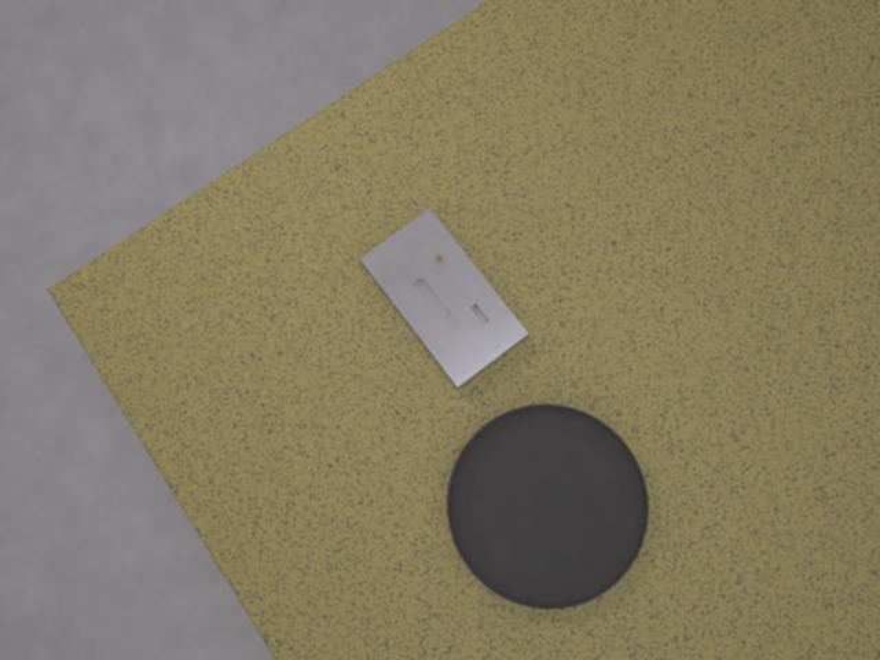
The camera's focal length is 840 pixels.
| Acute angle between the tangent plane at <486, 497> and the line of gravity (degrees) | 90 |
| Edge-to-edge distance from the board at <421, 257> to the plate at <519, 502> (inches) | 1.4 |
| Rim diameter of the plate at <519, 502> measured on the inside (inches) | 5.9 |
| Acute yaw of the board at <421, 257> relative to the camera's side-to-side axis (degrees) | 53 |
